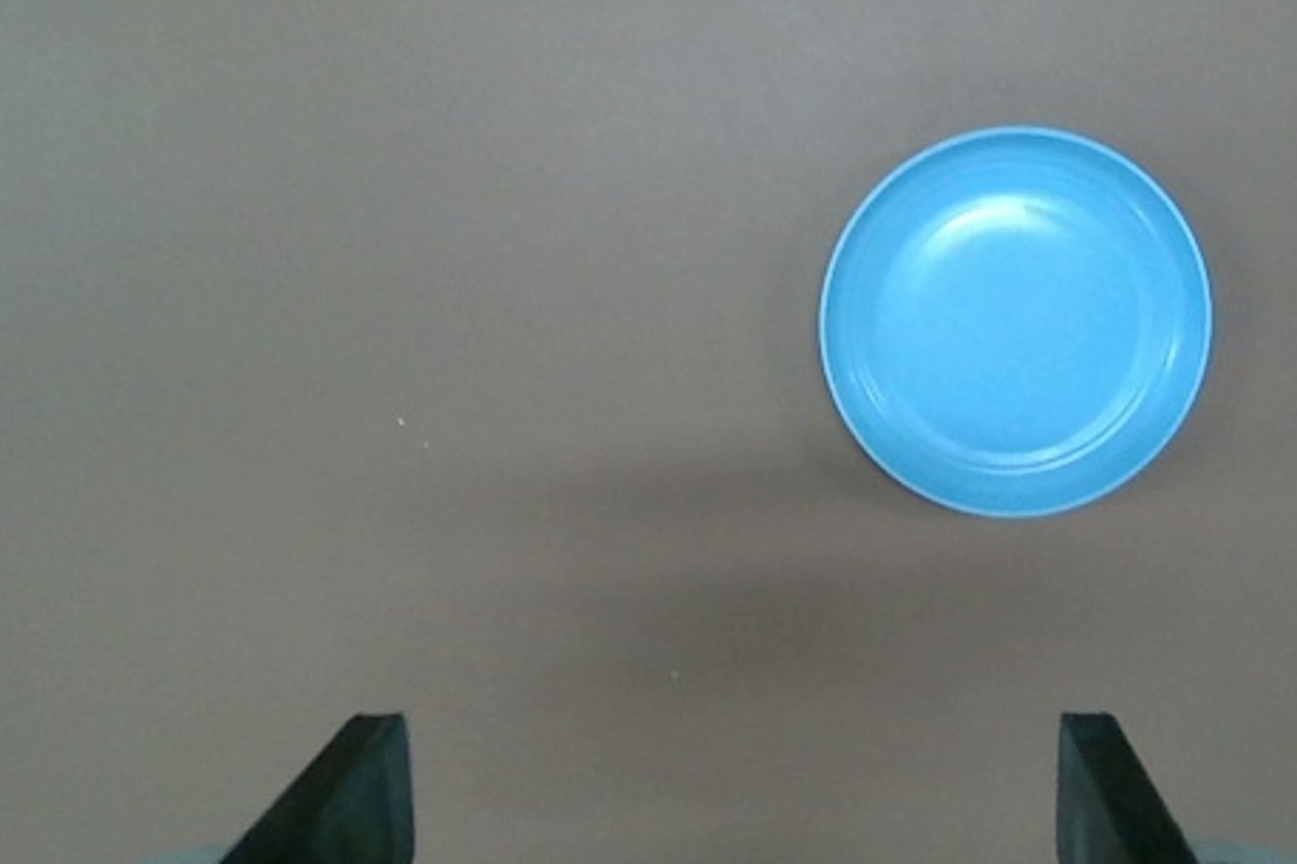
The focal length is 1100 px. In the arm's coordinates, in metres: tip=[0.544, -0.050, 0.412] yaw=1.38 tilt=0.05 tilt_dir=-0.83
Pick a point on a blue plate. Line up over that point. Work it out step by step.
Blue plate: pixel (1015, 324)
Spot straight below the gripper: (814, 337)
Error right in the image ≈ 0.104 m
Error up in the image ≈ 0.006 m
Image right, in the arm's axes = (cos(yaw), sin(yaw)) = (cos(1.38), sin(1.38)) = (0.190, 0.982)
Image up, in the arm's axes = (-sin(yaw), cos(yaw)) = (-0.982, 0.190)
Move = error right × image right + error up × image up = 0.104 × (0.190, 0.982) + 0.006 × (-0.982, 0.190) = (0.014, 0.103) m
Goal = tip + move = (0.544, -0.050) + (0.014, 0.103) = (0.558, 0.053) m
Length of the move = √(0.014² + 0.103²) = 0.104 m
Lined up before the move (within 0.02 m)? 0.104 ≥ 0.02, so no
